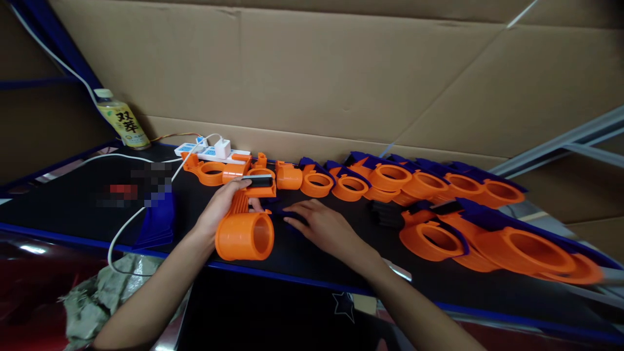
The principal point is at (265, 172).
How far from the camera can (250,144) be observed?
0.50 m

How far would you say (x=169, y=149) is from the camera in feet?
1.70

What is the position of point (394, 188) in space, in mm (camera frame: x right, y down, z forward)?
(321, 53, 387)

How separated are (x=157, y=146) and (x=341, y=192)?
23.74 inches

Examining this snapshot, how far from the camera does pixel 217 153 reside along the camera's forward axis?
0.45 m

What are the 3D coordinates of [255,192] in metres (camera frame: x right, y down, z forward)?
(-0.015, 0.045, 0.262)

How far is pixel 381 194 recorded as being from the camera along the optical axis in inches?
15.84

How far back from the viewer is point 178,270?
0.22 m

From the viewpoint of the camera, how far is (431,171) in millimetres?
395

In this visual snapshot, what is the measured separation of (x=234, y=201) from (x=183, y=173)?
25.4cm

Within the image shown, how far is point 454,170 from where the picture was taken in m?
0.41

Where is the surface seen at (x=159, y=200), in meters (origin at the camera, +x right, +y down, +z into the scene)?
(-0.234, 0.085, 0.349)

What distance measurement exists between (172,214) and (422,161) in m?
0.63

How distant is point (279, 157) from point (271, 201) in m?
0.21

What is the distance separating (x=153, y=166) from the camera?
0.47m

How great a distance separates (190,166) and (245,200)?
10.48 inches

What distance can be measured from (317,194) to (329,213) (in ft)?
0.45

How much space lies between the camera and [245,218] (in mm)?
204
